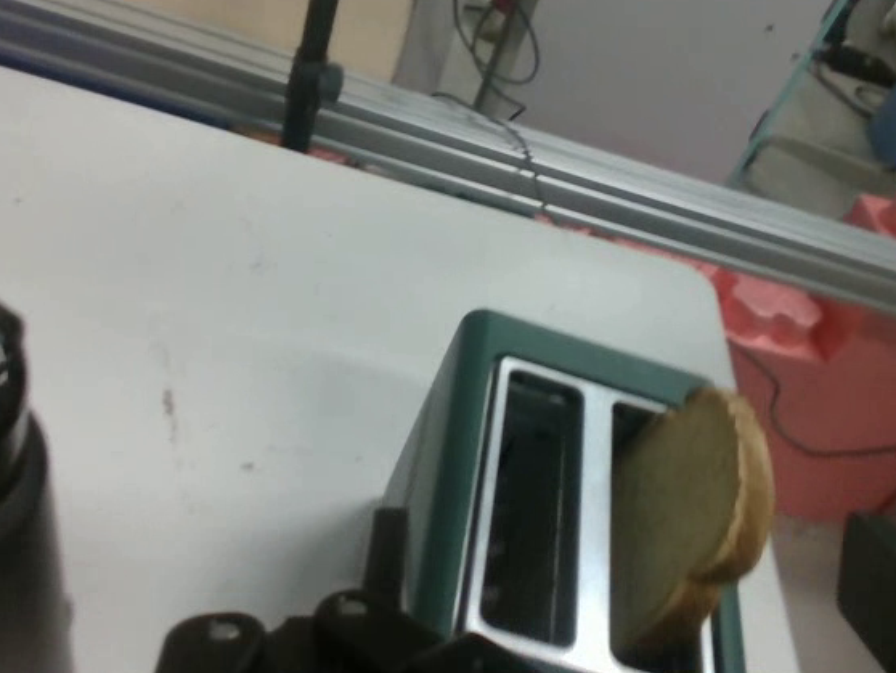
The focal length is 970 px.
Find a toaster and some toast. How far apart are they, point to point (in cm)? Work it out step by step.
Toaster: at (443, 473), depth ≈ 37.6 cm
Toast: at (694, 514), depth ≈ 36.2 cm
Gap in the image plane ≈ 9.4 cm
Depth gap = 37.6 - 36.2 = 1.4 cm
Total distance = √(gap in the image plane² + depth gap²) = √(9.4² + 1.4²) = 9.5 cm
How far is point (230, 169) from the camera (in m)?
0.708
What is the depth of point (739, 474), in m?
0.347
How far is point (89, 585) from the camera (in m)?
0.461
